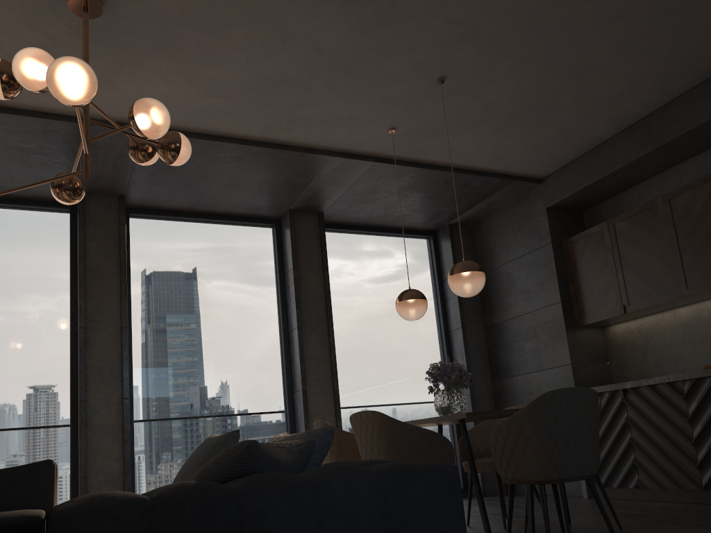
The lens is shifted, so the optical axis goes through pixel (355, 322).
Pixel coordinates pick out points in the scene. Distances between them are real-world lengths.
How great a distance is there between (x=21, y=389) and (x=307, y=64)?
3465mm

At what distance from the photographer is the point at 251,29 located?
3544 mm

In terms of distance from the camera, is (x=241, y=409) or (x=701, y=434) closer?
(x=701, y=434)

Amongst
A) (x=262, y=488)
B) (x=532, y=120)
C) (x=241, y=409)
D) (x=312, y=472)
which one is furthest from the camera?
(x=241, y=409)

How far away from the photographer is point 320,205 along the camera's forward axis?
6.09 m

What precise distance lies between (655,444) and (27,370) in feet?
16.8

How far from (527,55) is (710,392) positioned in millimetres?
2695

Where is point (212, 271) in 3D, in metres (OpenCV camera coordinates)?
(-1.38, -0.49, 5.95)

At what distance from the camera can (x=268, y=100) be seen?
14.0ft

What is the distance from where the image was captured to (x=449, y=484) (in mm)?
1795

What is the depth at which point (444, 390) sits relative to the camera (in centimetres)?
405

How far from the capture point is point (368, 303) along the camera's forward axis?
21.7 ft

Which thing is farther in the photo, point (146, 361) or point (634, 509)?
point (146, 361)

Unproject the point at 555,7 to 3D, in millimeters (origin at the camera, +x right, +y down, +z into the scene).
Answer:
(1176, -1852, 3599)

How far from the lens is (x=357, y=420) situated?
3.45m

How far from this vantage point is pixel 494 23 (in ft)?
12.1

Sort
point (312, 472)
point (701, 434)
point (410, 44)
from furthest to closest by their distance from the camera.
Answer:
point (701, 434) > point (410, 44) > point (312, 472)

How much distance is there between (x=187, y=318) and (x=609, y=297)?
3.87 meters

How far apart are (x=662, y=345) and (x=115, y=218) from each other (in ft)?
16.2

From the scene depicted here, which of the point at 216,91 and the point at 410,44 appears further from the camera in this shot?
the point at 216,91

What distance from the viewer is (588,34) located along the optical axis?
3.88 meters

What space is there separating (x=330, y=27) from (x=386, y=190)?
2.37m

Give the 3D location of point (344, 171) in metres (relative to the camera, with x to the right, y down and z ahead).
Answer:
(-0.10, -1.33, 5.39)
